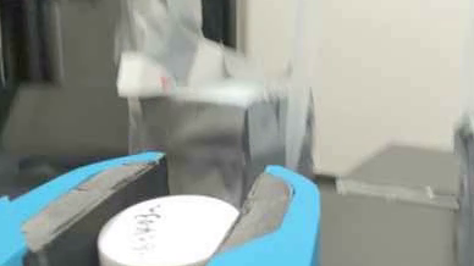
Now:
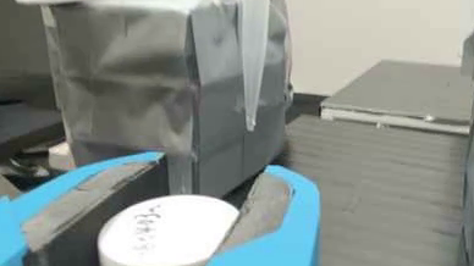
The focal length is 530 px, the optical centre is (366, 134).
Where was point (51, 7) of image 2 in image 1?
[140, 98]
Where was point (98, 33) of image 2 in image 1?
[175, 116]
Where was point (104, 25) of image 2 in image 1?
[181, 110]
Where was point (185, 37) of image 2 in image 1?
[243, 120]
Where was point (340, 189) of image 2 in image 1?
[353, 245]
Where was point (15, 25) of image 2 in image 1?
[55, 100]
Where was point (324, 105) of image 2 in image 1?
[338, 177]
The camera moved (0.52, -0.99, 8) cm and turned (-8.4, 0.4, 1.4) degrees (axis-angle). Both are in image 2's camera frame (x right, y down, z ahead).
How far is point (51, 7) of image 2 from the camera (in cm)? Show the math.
In image 1: (140, 98)
Lens distortion: too large to triangulate
Depth ≈ 28.9 cm
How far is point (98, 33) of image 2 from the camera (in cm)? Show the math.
In image 1: (175, 116)
Lens distortion: small
With the camera's turn undone = (175, 116) rotated by (8.4, -0.4, -1.4) degrees = (166, 42)
Disparity in x = 166 - 98 = 68 px
Pixels from centre = 166 - 366 = -200 px
Depth = (focal length × move right - pixels from centre × move ahead) / disparity = (530 × 0.52 - (-200) × 8) / 68 = (275.6 - (-1600)) / 68 = 1875.6 / 68 = 27.6 cm
